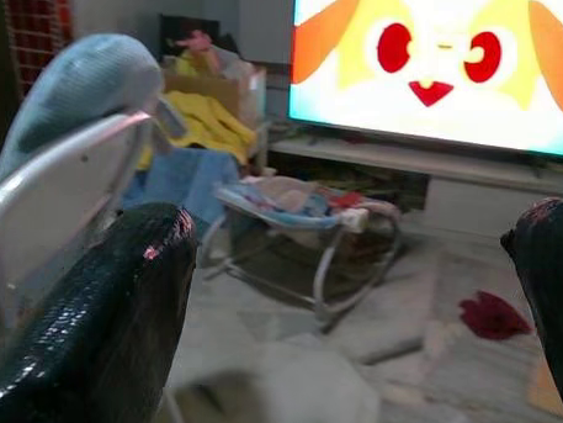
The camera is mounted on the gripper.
Q: Compare the depth of the surface at <323, 231> and the surface at <19, 174>; which is closer to the camera?
A: surface at <19, 174>
Q: At what distance from the camera does the surface at <89, 114> appear? [cm]
A: 63.5
Q: From this vantage point, how far off is the surface at <133, 62>? [cm]
A: 68.2
Q: Which is closest to the camera between the surface at <407, 398> and the surface at <111, 56>?
A: surface at <111, 56>
Q: What is the distance between the camera and the surface at <548, 227>? [cm]
A: 8.6
Q: Distance between the surface at <133, 62> and the surface at <19, 174> please
[cm]
A: 24.5
